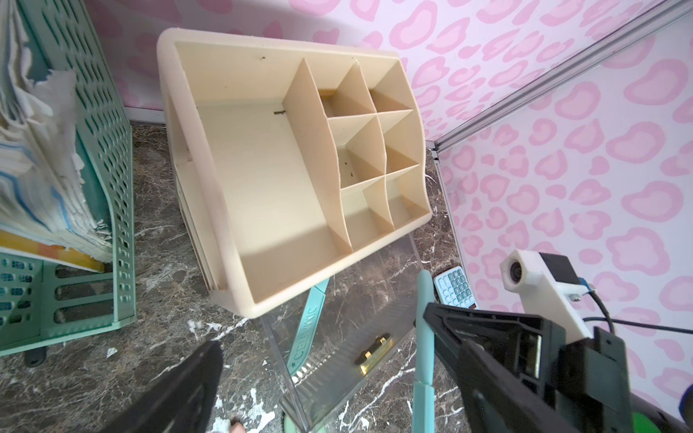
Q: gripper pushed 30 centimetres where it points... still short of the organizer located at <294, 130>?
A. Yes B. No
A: B
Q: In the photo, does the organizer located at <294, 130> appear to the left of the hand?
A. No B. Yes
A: B
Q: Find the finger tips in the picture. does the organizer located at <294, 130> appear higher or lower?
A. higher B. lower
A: A
